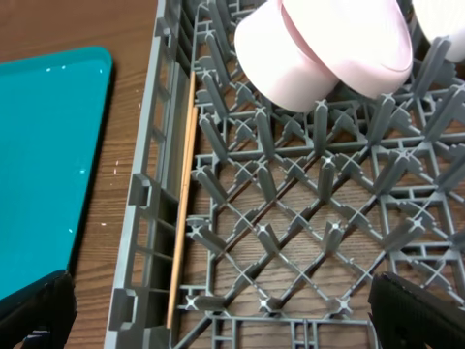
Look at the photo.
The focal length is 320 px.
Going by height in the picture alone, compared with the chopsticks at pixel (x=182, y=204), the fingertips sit lower.
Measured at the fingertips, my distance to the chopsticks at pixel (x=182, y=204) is 24.3 centimetres.
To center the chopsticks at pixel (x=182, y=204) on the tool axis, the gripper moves 4.4 centimetres to the left and 9.7 centimetres down.
